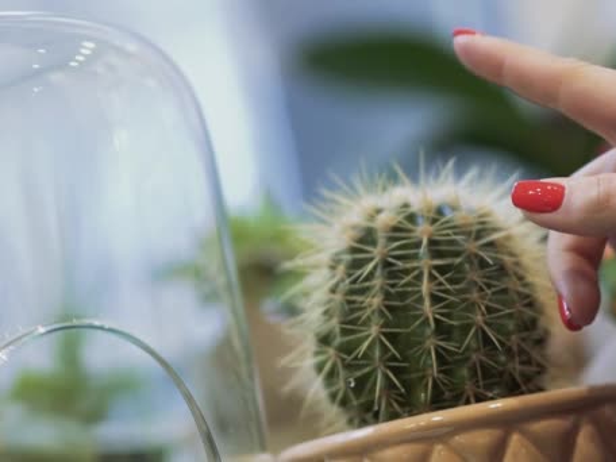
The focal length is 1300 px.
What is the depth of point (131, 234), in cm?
52.1
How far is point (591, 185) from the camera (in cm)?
38.3
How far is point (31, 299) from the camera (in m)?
0.445
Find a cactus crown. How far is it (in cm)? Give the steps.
Pixel: (423, 299)
Edges: (310, 399), (523, 223)
Size in pixels = √((523 - 310)² + (399 - 223)²) = 276 px
Real size ≈ 9.3 cm
Distance from the camera = focal length × real size / size in pixels = 1300 × 9.3 / 276 = 43.8 cm
